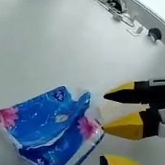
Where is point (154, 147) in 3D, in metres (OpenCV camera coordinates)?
(0.153, 0.128, 0.305)

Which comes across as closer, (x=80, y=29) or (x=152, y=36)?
(x=80, y=29)

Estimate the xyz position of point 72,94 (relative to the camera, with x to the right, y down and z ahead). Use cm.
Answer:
(-1.7, 2.0, 28.3)

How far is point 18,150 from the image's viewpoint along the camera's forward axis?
14.0 centimetres

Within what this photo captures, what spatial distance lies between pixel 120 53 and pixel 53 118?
1.329 feet

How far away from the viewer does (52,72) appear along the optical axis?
29.6 centimetres

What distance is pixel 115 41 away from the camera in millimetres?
613

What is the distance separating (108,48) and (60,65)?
253 millimetres

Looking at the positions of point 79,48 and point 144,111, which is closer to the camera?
point 144,111

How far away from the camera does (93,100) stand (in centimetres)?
30.4

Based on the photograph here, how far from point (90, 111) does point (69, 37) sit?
24.0 centimetres

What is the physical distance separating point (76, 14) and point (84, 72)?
1.242 ft

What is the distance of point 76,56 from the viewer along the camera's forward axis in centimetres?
38.0

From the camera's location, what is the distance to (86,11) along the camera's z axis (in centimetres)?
74.8

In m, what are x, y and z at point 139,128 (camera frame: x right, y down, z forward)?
(0.064, 0.050, 0.175)

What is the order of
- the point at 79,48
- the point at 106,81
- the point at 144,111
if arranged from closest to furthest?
the point at 144,111, the point at 106,81, the point at 79,48

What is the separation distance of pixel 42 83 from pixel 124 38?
55.8 centimetres

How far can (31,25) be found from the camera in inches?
15.21

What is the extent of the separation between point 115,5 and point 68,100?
135.0cm

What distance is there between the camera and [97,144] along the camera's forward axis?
0.777 ft

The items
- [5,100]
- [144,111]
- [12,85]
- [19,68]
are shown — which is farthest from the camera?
[19,68]

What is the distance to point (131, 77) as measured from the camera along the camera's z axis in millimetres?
460

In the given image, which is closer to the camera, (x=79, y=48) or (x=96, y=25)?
(x=79, y=48)
